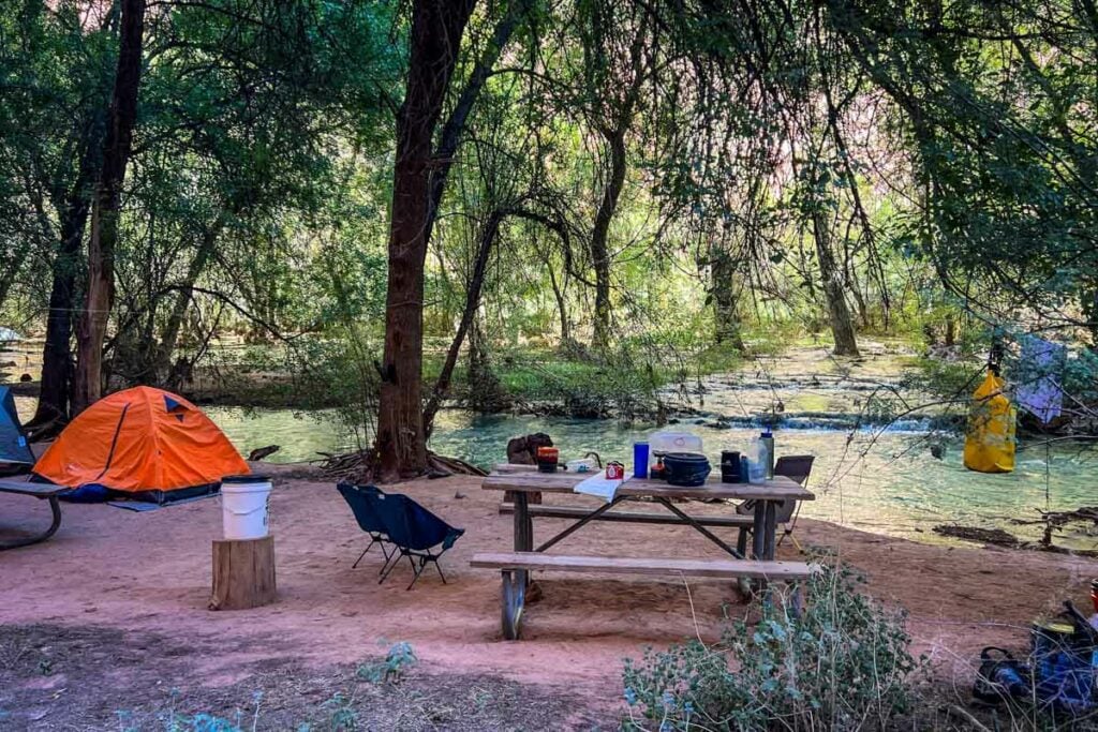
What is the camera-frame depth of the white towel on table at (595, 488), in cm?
469.9
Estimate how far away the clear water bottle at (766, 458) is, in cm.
505.5
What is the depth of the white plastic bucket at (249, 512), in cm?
524.2
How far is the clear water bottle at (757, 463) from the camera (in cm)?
500.8
